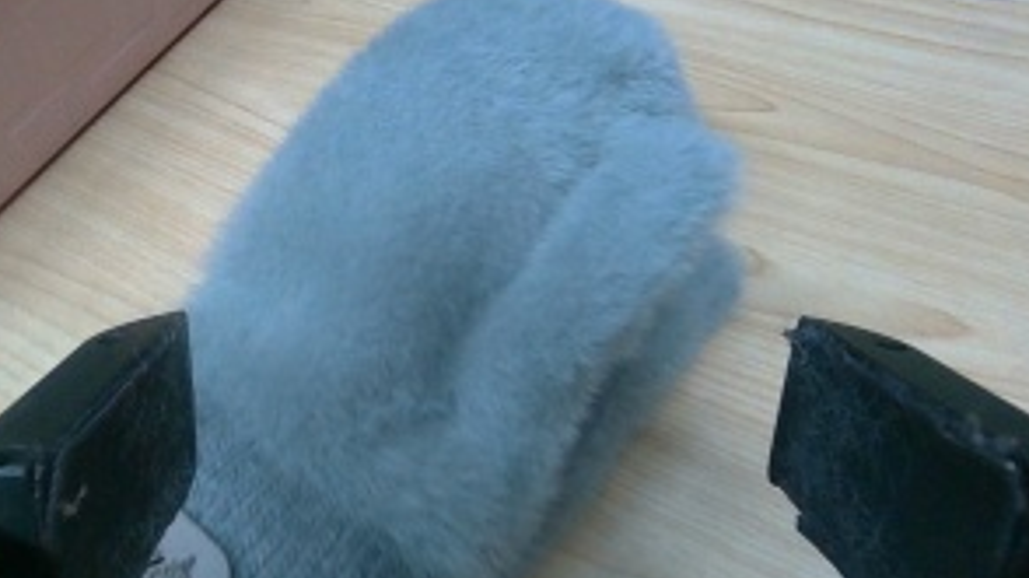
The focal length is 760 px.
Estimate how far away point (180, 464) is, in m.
0.095
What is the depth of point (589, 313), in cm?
14.7
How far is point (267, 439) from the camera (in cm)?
13.6
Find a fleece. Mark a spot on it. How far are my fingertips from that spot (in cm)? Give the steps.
Where the fingertips would meet: at (468, 369), depth ≈ 11.2 cm
Fleece: at (463, 299), depth ≈ 15.4 cm
Ahead = object depth - fingertip depth = 15.4 - 11.2 = 4.2 cm
Right of the fingertips ≈ 0.2 cm
Down from the fingertips ≈ -1.2 cm
Distance = √(ahead² + right² + down²) = √(4.2² + 0.2² + (-1.2)²) = 4.4 cm
